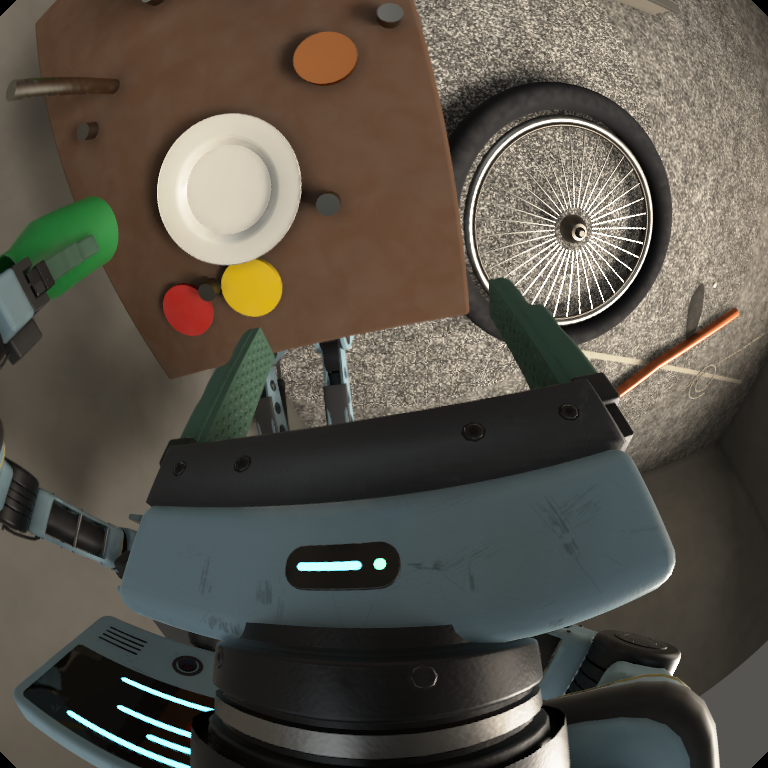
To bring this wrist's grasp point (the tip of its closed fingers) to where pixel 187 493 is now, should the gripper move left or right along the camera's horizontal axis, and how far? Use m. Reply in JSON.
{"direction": "left", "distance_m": 0.041}

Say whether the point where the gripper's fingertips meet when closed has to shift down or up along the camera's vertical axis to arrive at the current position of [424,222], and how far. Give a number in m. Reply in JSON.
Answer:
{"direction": "up", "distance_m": 0.170}

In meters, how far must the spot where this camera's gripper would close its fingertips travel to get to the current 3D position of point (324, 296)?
0.303

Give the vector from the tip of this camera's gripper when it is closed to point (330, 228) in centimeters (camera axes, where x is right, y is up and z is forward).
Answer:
(-6.2, 16.3, 21.6)

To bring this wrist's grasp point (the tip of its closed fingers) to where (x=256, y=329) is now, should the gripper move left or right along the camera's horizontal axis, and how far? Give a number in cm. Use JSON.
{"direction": "left", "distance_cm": 5.8}

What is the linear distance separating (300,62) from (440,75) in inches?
34.20

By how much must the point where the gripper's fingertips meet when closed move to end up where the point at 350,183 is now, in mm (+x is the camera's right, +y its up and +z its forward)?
(-35, 207, 179)

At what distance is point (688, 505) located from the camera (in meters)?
2.019

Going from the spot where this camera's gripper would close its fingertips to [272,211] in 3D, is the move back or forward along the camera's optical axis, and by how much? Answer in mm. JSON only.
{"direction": "forward", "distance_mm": 183}

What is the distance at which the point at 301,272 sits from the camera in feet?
1.321

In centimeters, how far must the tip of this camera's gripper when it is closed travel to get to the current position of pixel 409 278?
29.0

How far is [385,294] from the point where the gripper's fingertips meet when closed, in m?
0.295

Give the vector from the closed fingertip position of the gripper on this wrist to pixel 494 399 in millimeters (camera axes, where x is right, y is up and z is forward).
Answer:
(28, -34, -84)

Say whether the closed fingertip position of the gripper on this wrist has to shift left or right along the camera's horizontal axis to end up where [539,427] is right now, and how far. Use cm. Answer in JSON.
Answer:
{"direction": "right", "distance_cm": 3.5}

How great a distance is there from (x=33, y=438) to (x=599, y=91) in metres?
2.066

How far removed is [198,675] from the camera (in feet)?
0.689

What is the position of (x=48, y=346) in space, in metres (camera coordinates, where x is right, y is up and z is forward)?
(-0.864, 0.097, 0.495)

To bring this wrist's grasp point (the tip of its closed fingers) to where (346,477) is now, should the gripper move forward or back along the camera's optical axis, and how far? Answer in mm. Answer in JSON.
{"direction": "back", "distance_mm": 91}

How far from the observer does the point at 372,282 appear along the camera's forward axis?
1.368 feet

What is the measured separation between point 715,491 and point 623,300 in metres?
2.986
